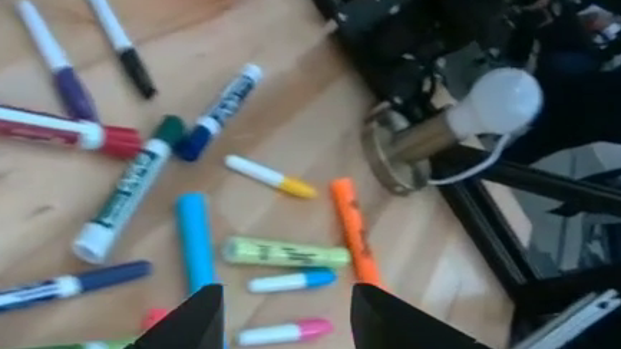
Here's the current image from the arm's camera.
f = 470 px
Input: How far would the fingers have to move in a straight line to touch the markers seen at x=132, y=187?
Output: I estimate 19.5 centimetres.
